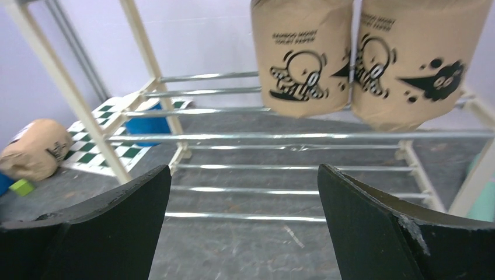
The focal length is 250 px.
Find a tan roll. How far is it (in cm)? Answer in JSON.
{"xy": [301, 27], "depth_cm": 22.3}
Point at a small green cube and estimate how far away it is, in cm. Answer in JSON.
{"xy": [23, 188], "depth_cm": 54.0}
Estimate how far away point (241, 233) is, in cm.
40.0
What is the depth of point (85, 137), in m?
0.698
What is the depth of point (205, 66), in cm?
69.0
